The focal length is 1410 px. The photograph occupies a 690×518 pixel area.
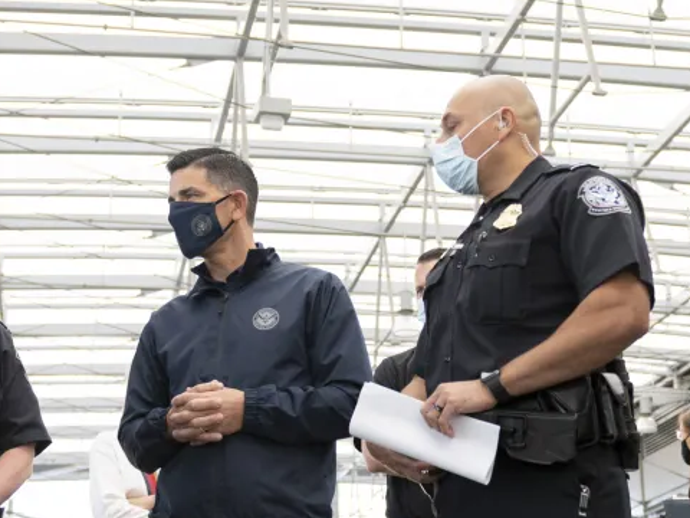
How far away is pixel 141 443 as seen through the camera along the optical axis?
11.7 feet

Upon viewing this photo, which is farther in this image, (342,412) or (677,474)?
(677,474)

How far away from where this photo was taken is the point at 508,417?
2.86 meters

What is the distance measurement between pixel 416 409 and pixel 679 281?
16.4 m

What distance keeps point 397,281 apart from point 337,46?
7227mm

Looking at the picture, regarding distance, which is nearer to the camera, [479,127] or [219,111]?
[479,127]

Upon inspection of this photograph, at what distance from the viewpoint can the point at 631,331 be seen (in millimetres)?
2909

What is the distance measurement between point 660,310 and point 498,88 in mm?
16602

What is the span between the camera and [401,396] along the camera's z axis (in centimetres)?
307

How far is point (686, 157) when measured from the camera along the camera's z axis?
15700mm

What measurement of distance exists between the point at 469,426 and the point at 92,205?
14091mm

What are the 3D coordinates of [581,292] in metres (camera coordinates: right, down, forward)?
(0.50, 0.07, 2.98)

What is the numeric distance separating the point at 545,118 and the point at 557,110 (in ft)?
2.98

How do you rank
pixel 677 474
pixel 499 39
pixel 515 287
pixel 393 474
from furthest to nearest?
pixel 677 474
pixel 499 39
pixel 393 474
pixel 515 287

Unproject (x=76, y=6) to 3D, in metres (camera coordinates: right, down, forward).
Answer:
(-2.37, -2.23, 12.34)

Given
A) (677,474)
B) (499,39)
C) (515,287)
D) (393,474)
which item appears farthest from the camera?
(677,474)

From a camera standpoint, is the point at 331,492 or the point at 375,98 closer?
the point at 331,492

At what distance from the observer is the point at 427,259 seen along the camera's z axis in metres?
7.37

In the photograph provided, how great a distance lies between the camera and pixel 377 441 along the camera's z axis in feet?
9.91

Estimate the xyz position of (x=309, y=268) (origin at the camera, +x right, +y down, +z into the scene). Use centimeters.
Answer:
(-9, 2, 375)

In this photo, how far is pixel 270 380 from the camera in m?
3.60

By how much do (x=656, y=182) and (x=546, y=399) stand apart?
1323 centimetres

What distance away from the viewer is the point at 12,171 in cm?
1574
